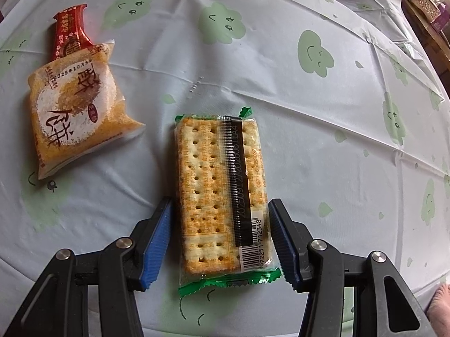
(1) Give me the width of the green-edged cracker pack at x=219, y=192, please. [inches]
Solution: 1.9
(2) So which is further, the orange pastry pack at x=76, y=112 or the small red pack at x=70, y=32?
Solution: small red pack
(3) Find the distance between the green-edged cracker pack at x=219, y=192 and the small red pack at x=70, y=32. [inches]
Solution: 6.6
